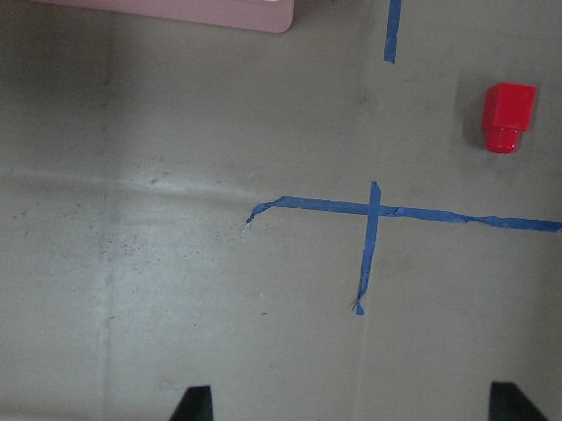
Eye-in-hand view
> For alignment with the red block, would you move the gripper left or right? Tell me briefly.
right
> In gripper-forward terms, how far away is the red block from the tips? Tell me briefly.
Something like 24.0 centimeters.
